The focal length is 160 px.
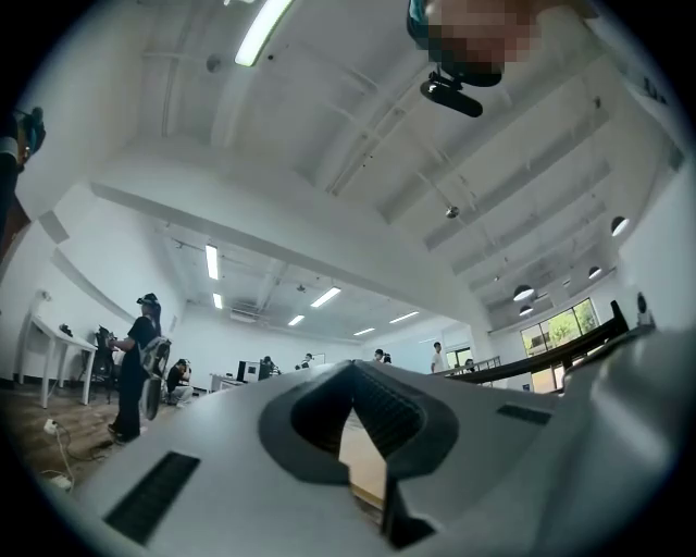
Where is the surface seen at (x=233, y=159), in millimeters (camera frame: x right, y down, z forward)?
(-1363, -1419, 1434)

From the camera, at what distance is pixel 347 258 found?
73.45 inches

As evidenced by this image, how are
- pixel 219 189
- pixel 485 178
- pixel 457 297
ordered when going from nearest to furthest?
pixel 219 189 < pixel 485 178 < pixel 457 297

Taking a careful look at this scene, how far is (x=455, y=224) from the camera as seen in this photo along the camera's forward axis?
299.6 centimetres

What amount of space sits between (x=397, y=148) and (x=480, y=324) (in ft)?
17.994

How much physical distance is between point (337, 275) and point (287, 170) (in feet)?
5.225

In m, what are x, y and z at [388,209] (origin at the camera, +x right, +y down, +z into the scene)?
(0.716, -1.253, 2.756)

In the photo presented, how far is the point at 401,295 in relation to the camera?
7.662 ft

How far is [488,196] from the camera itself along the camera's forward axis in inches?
93.97

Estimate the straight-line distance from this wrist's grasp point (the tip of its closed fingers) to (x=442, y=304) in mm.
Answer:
3450

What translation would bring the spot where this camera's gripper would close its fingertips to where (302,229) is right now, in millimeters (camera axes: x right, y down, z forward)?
(-490, -583, 1535)

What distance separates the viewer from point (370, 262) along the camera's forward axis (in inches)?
82.29

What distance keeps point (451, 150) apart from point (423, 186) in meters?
0.707

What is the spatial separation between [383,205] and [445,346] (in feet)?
15.672

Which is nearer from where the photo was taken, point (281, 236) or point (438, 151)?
point (281, 236)

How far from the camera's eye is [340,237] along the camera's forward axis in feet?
6.368

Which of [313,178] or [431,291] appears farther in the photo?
[431,291]

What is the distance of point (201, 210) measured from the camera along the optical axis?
1049 mm

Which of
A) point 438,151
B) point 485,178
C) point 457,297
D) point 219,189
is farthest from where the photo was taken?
point 457,297

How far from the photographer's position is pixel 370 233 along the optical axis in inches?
93.33

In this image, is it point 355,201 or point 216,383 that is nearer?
point 355,201

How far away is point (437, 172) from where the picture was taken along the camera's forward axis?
2081 mm

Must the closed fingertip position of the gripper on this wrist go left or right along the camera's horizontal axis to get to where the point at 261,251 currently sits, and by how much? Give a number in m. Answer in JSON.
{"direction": "left", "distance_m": 0.835}

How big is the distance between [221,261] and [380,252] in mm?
3544

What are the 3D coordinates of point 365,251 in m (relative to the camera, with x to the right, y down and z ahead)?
(0.225, -0.360, 2.117)

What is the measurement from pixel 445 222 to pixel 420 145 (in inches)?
68.08

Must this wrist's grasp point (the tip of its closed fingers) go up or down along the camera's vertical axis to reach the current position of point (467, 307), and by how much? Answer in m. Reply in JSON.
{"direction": "down", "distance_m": 0.729}
